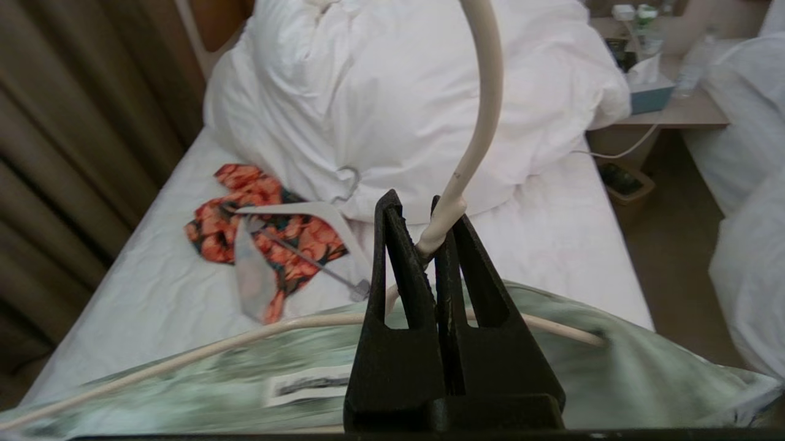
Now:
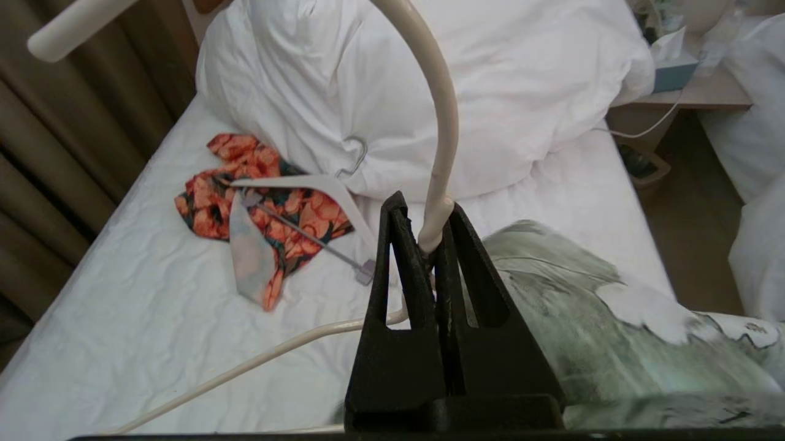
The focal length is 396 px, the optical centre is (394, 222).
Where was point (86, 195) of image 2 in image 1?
[102, 222]
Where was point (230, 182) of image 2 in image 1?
[236, 210]
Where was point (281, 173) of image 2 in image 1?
[282, 200]
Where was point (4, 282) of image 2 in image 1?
[27, 305]
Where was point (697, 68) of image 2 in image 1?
[674, 91]
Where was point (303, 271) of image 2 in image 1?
[302, 291]
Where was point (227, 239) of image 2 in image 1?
[232, 262]
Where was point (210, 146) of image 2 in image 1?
[217, 175]
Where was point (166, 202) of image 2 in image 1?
[177, 229]
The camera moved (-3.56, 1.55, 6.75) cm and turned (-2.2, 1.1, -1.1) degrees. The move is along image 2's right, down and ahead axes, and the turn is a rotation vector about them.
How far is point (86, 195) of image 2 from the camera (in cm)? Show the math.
Same point in image 1: (102, 222)
Lens distortion: small
With the camera's turn undone = (102, 222) rotated by (2.2, -1.1, 1.1) degrees = (90, 201)
Shift in y = 201 − 195 = 6 px, too small to triangulate
Depth by eye ≈ 135.6 cm
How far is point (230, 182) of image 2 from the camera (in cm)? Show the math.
Same point in image 1: (236, 210)
Lens distortion: small
With the camera's turn undone = (236, 210) rotated by (2.2, -1.1, 1.1) degrees = (227, 191)
Shift in y = 191 − 182 = 9 px, too small to triangulate
Depth by eye ≈ 88.1 cm
